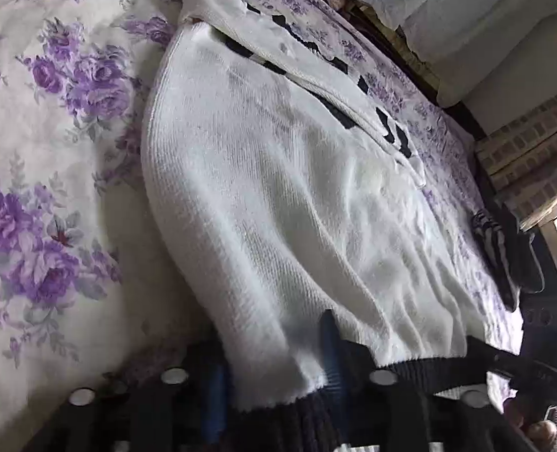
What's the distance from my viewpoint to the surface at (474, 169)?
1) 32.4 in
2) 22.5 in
1
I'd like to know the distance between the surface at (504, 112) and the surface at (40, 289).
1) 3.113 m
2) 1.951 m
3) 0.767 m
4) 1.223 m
4
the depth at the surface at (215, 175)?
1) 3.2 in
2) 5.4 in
2
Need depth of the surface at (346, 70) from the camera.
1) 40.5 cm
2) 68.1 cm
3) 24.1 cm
1
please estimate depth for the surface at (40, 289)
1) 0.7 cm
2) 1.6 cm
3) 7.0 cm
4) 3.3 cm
3
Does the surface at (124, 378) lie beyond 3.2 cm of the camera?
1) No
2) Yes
2
